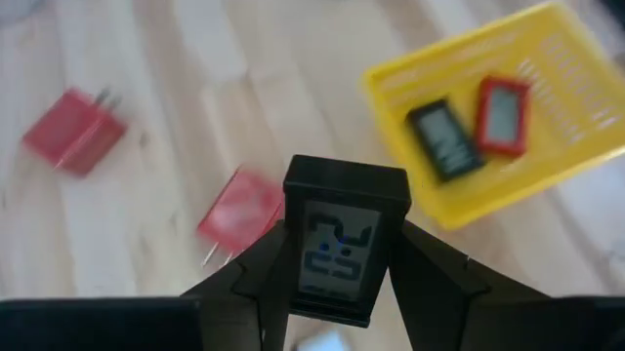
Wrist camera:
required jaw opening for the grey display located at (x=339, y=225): 2 cm
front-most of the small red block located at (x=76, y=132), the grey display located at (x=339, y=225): The grey display
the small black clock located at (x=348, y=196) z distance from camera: 9 cm
